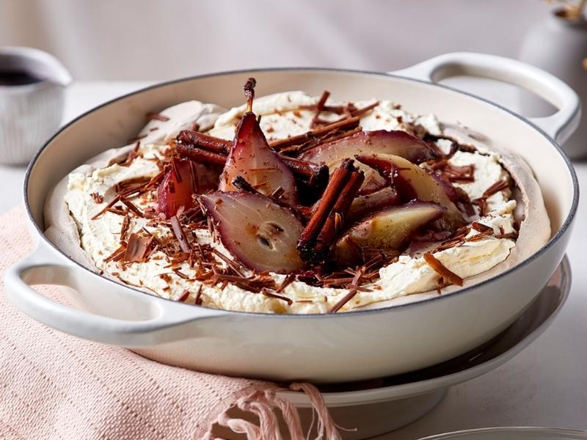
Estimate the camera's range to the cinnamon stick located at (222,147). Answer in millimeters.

737 mm.

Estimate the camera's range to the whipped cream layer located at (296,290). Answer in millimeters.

647 mm.

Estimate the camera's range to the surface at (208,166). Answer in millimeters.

739 mm.

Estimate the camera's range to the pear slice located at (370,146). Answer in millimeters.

740 mm.

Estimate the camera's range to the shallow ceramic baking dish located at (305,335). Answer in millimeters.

605 mm.

